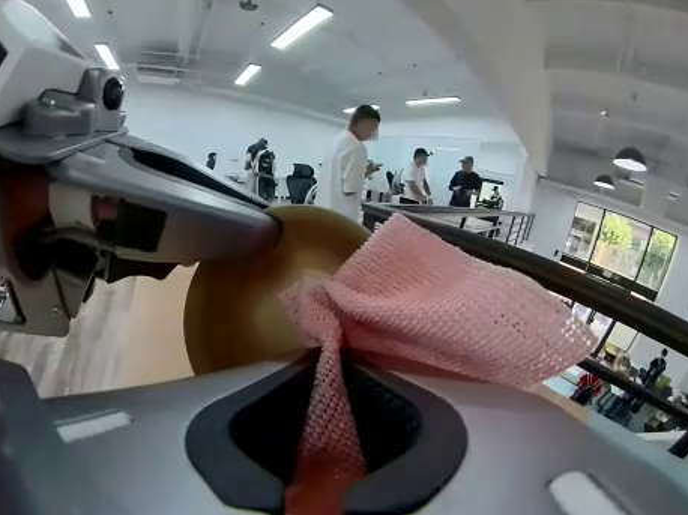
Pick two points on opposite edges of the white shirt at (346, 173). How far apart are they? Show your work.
Actual size ≈ 31.4 cm
Opposite edges: (320, 169), (366, 177)
Apparent size = √((366 - 320)² + (177 - 169)²) = 47 px
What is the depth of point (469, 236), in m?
0.74
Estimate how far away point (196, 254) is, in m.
0.09
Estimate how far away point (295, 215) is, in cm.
12.9
